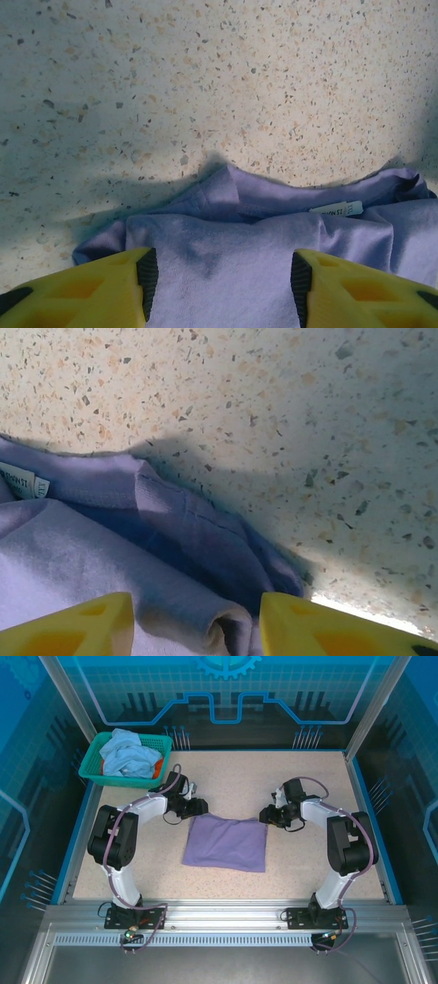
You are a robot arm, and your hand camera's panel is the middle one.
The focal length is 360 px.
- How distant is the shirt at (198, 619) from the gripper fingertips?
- 3mm
